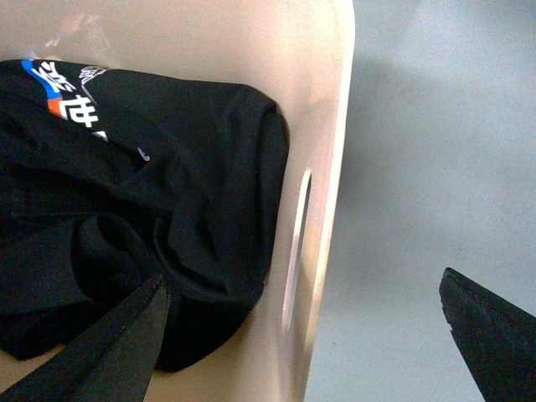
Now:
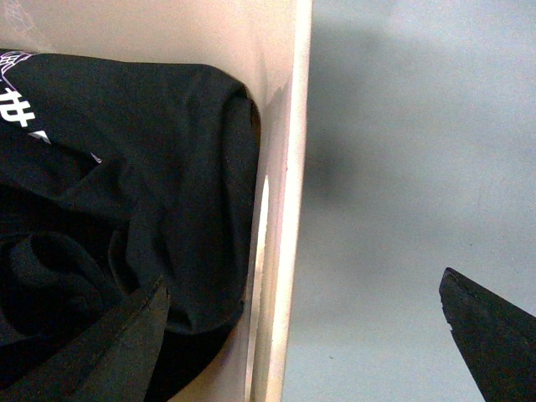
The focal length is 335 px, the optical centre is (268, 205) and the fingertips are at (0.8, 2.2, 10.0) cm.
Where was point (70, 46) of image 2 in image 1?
[136, 64]
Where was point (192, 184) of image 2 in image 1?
[233, 179]
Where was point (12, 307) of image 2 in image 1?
[78, 272]
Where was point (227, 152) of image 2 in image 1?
[262, 156]
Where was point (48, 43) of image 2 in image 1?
[117, 61]
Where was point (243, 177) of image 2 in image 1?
[274, 177]
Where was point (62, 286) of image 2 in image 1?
[112, 261]
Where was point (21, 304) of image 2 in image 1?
[84, 270]
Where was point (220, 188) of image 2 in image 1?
[255, 183]
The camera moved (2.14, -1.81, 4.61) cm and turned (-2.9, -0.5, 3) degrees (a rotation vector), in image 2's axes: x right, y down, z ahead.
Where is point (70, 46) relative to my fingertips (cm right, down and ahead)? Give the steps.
In image 1: (136, 64)
Lens distortion: small
With the camera's turn undone = (136, 64) rotated by (2.9, 0.5, -3) degrees = (129, 51)
Parallax in x = 129 − 70 = 59 px
Pixels from centre = 129 − 268 = -139 px
Depth = (focal length × move right − pixels from centre × move ahead) ÷ parallax = (335 × 2.14 − (-139) × 4.61) ÷ 59 = (716.9 − (-640.79)) ÷ 59 = 1357.69 ÷ 59 = 23.0 cm
Right of the camera ≈ -13.7 cm
Down from the camera ≈ -11.1 cm
Offset = (right, down, depth) − fingertips = (-13.7, -11.1, 23.0) − (0.8, 2.2, 10.0) = (-14.5, -13.3, 13.0) cm
Is that point where the fingertips would close? no
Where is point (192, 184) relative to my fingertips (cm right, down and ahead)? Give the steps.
In image 1: (233, 179)
Lens distortion: small
With the camera's turn undone = (233, 179) rotated by (2.9, 0.5, -3) degrees = (234, 164)
Parallax in x = 234 − 192 = 42 px
Pixels from centre = 234 − 268 = -34 px
Depth = (focal length × move right − pixels from centre × move ahead) ÷ parallax = (335 × 2.14 − (-34) × 4.61) ÷ 42 = (716.9 − (-156.74)) ÷ 42 = 873.64 ÷ 42 = 20.8 cm
Right of the camera = (x − centre x) × depth ÷ focal length = (192 − 268) × 20.8 ÷ 335 = -4.7 cm
Down from the camera = (y − centre y) × depth ÷ focal length = (184 − 205) × 20.8 ÷ 335 = -1.3 cm
Offset = (right, down, depth) − fingertips = (-4.7, -1.3, 20.8) − (0.8, 2.2, 10.0) = (-5.5, -3.5, 10.8) cm
Is that point where the fingertips would close? no
